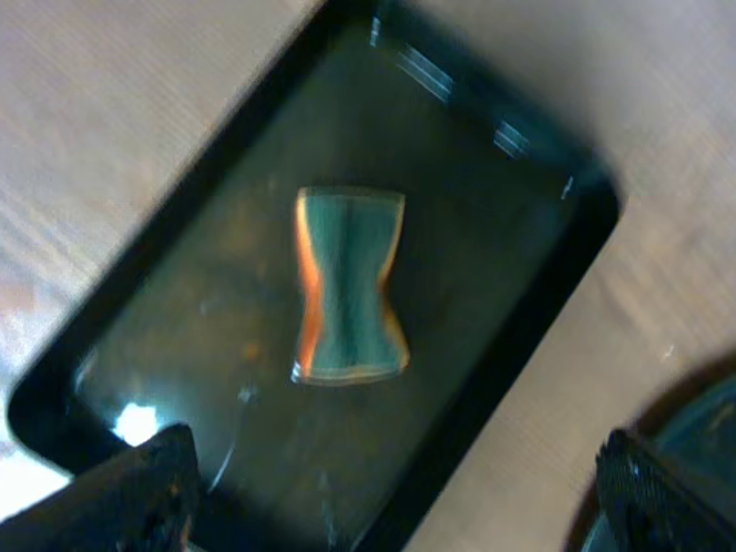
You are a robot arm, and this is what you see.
Operator: Quick one: the surface at <129, 529> nearer the lens than the surface at <483, 509>? Yes or no?
Robot: yes
Operator: Order the surface at <94, 220> and the surface at <137, 457> by distance to the camera: which is closest?
Robot: the surface at <137, 457>
Operator: How far apart, point to point, are the surface at <94, 220> and the surface at <589, 52>?
Robot: about 30.1 centimetres
Operator: quick check: the surface at <17, 143> or the surface at <589, 52> closer to cam?
Robot: the surface at <17, 143>
Operator: Tell me the distance from the viewpoint to the surface at <161, 253>.
Robot: about 26.0 centimetres
Operator: In the actual world, the surface at <137, 457> is how far from the surface at <17, 143>?
Robot: about 24.7 centimetres
